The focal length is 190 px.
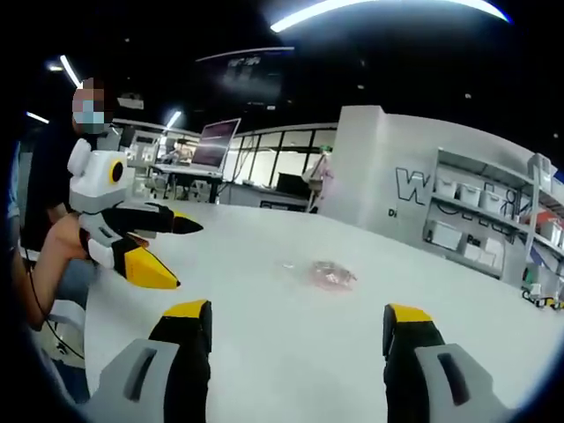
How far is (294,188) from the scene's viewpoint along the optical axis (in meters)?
3.136

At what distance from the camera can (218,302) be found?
7.27 inches

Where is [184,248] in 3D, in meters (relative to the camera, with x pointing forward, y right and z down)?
(0.294, -0.189, 0.052)

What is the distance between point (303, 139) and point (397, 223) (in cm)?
268.3

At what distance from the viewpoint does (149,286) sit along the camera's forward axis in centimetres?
11.2

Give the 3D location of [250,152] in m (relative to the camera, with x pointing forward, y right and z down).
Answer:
(4.802, -1.075, -1.827)

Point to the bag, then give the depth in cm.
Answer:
(330,275), 31.5 cm

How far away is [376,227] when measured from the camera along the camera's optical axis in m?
2.543

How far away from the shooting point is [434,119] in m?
1.986

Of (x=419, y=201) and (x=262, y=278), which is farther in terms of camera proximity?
(x=419, y=201)

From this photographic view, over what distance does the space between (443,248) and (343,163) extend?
2.057 metres

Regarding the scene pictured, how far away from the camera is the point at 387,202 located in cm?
247.9

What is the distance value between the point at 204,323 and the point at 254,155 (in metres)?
5.038

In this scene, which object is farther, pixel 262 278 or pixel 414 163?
pixel 414 163

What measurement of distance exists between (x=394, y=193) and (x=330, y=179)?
107.7 cm

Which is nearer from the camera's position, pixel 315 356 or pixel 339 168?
pixel 315 356

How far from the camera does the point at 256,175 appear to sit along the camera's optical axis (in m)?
4.579

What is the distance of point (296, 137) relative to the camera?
13.050 ft
